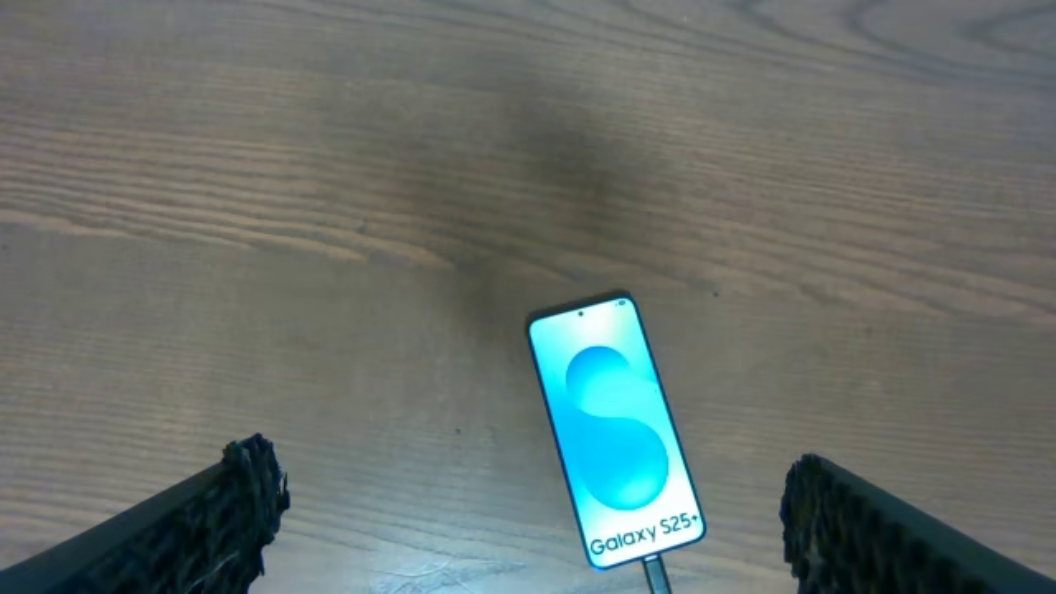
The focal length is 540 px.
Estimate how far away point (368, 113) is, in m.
0.39
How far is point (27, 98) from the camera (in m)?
0.38
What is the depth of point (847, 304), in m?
0.37
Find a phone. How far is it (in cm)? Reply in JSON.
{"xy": [636, 504], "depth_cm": 32.4}
